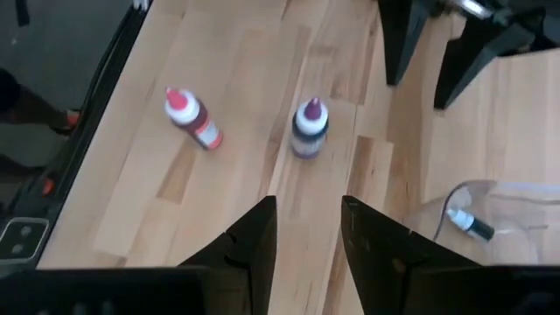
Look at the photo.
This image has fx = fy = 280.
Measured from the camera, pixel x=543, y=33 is 214 millimeters away.
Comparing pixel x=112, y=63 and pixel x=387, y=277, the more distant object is pixel x=112, y=63.
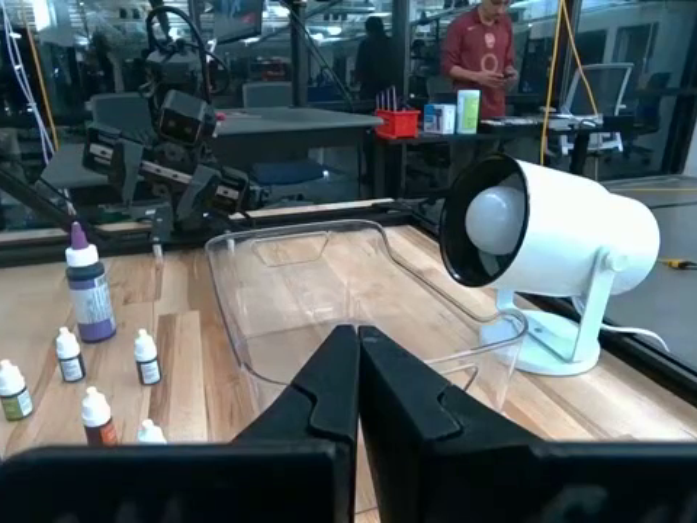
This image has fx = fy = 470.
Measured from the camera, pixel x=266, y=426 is 61 millimeters away.
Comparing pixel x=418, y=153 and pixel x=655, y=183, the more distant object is pixel x=655, y=183.
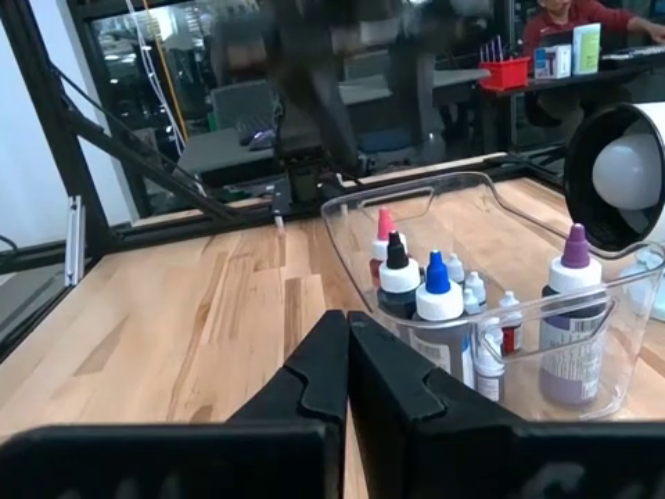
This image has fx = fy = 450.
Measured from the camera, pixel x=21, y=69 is 606 millimeters away.
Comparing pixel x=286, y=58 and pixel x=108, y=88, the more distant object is pixel x=108, y=88.
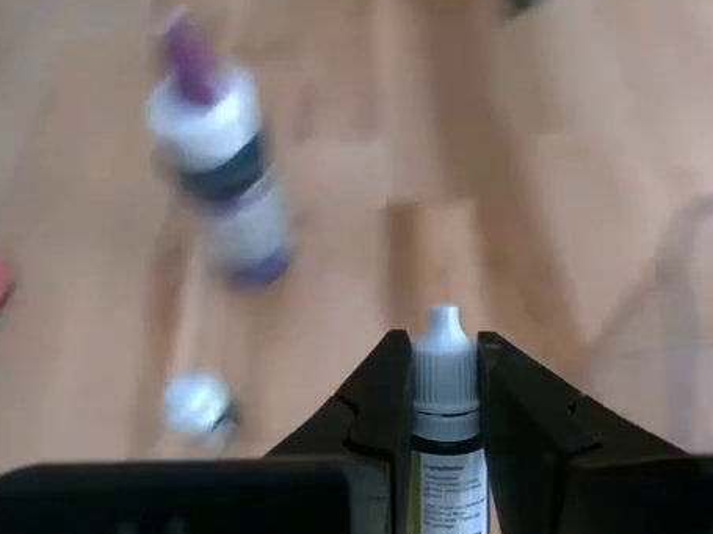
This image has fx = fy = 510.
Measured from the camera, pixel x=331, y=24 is 315 millimeters away.
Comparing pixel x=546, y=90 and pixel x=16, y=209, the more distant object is pixel x=546, y=90.
